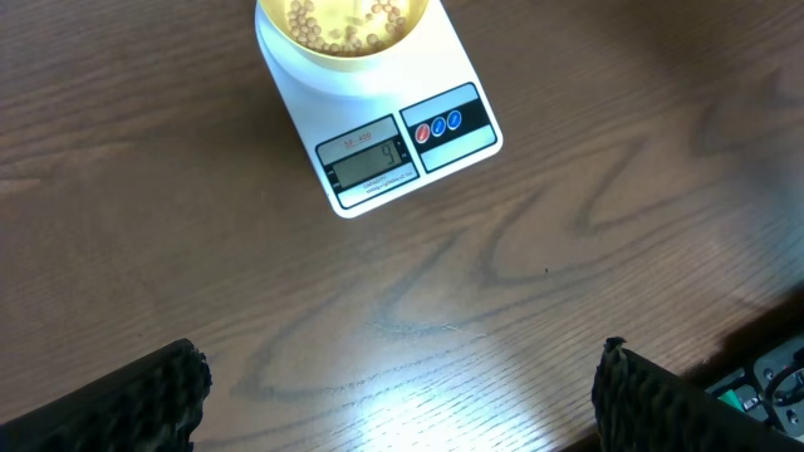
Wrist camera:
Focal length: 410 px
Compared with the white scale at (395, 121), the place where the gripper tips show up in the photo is lower.
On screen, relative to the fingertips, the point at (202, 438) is lower.
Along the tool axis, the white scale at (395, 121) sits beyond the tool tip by 10.2 inches.
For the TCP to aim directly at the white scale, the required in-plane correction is 0.3 inches left and 0.2 inches up.
